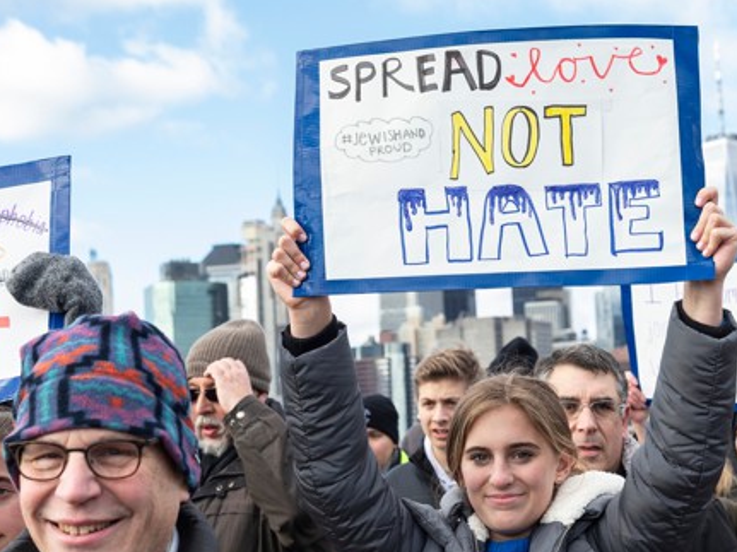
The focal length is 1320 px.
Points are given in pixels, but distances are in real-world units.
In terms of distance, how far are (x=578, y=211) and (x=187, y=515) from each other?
1648 mm

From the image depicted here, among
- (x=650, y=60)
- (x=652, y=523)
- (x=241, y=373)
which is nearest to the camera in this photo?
(x=652, y=523)

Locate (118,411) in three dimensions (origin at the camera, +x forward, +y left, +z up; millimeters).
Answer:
(2270, 424, -230)

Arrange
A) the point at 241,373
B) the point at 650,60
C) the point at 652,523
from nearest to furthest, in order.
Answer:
the point at 652,523, the point at 650,60, the point at 241,373

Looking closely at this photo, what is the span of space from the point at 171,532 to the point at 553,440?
4.12 feet

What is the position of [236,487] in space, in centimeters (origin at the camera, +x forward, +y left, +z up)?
(477, 47, -76)

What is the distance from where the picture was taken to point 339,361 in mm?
3285

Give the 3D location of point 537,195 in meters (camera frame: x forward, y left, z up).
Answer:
(3.73, -0.48, 0.23)

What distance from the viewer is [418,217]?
3.74m

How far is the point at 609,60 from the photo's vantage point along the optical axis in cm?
374

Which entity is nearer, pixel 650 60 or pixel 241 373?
pixel 650 60

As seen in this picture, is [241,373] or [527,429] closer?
[527,429]

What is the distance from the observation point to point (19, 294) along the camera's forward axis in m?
4.36

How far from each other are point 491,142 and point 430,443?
2074 mm

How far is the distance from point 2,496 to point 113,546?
5.28 feet

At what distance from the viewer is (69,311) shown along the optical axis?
4.06 meters

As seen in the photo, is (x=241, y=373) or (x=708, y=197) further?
(x=241, y=373)

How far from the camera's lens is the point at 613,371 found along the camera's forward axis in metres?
4.67

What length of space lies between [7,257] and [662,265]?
2.34m

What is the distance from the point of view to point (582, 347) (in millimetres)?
4772

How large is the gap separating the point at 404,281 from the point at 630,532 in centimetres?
97

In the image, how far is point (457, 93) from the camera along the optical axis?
3809 millimetres

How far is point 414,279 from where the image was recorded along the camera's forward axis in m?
3.71
